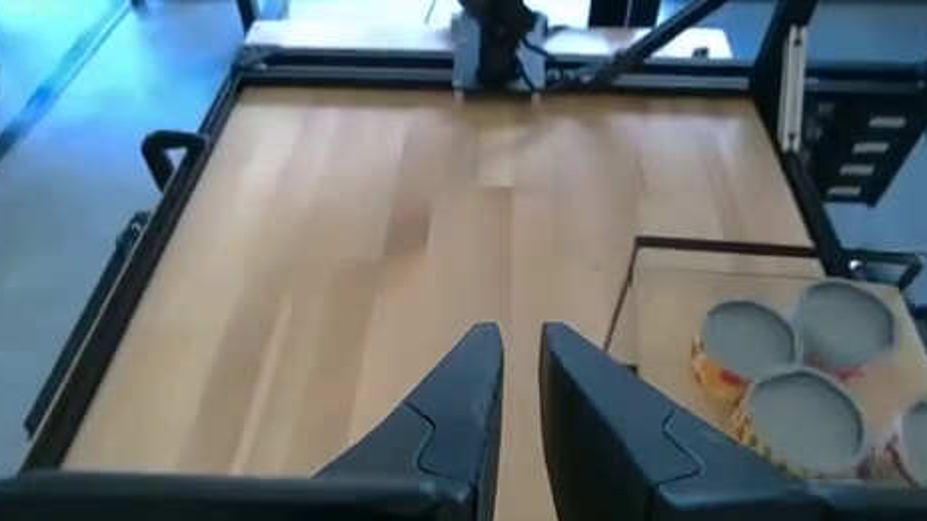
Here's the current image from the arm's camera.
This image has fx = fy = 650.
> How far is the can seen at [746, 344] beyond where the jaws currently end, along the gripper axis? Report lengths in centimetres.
27.1 centimeters.
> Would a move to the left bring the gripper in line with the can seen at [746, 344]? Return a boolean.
False
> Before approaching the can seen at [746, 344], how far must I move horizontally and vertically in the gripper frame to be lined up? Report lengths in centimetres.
Right by 17.5 centimeters; down by 15.0 centimeters.
